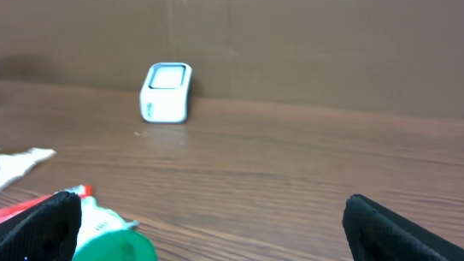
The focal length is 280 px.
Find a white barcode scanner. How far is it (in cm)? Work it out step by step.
Pixel: (166, 92)
Edges: (140, 89), (190, 95)
Span in pixels = √((190 - 140)² + (95 - 89)²) = 50 px
Physical span ≈ 10.1 cm
Distance = focal length · physical span / span in pixels = 280 · 10.1 / 50 = 56.6 cm
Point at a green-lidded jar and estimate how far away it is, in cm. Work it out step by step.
Pixel: (113, 243)
Edges: (85, 245), (153, 245)
Span in pixels = 153 - 85 = 68 px
Physical span ≈ 5.1 cm
Distance = focal length · physical span / span in pixels = 280 · 5.1 / 68 = 21.0 cm
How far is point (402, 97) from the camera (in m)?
0.546
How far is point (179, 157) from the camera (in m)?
0.445
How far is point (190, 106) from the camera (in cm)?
62.6
